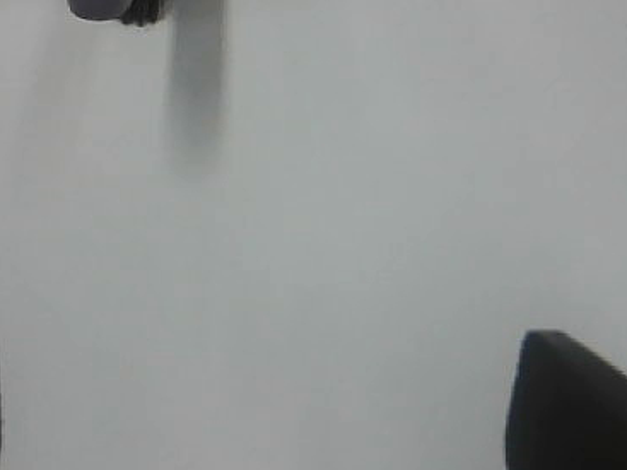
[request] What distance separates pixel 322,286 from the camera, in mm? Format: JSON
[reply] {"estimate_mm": 402}
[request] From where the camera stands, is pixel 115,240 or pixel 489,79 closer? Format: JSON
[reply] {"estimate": "pixel 115,240"}
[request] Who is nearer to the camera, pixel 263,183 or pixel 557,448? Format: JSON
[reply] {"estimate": "pixel 557,448"}
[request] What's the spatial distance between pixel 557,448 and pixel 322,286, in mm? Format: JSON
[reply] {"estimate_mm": 293}
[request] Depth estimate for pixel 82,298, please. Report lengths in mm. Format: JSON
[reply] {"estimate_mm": 385}
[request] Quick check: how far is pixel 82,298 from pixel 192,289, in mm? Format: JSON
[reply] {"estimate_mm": 50}
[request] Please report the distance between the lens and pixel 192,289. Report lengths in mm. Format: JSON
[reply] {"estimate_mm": 394}
